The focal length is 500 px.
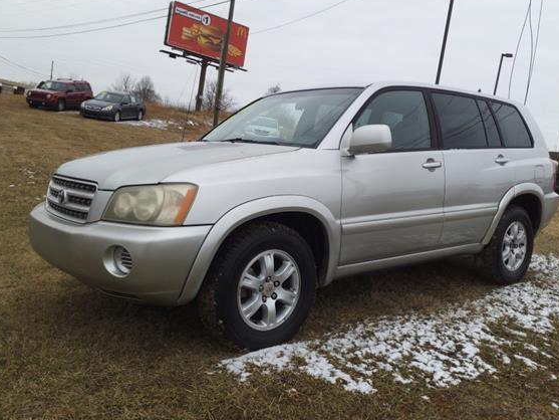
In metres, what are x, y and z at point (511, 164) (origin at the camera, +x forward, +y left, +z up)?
(4.34, -2.01, 0.39)

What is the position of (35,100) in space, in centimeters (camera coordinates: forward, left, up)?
(2394, 1154, 515)

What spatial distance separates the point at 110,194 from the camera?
267cm

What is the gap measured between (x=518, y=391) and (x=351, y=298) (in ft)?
4.82

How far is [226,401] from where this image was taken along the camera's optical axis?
7.74ft

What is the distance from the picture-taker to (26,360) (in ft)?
8.81

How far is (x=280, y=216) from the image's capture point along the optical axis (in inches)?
118

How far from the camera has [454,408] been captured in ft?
7.93

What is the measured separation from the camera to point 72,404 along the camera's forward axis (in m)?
2.30

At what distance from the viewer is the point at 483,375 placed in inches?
110

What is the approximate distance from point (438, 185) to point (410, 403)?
1.75 m

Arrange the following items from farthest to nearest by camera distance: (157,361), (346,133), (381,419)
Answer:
1. (346,133)
2. (157,361)
3. (381,419)

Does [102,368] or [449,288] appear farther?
[449,288]

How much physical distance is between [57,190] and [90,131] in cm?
1694

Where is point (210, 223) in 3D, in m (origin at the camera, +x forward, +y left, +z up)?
(2.57, 0.35, -0.07)

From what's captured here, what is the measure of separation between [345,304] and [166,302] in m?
1.58

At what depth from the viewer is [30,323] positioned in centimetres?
320

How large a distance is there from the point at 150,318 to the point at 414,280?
2393mm

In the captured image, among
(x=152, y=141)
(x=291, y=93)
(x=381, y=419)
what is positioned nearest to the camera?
(x=381, y=419)

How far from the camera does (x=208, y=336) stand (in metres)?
3.02

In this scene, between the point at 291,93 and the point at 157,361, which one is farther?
the point at 291,93

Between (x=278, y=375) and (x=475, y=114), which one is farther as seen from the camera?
(x=475, y=114)

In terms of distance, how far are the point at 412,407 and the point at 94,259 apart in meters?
1.74
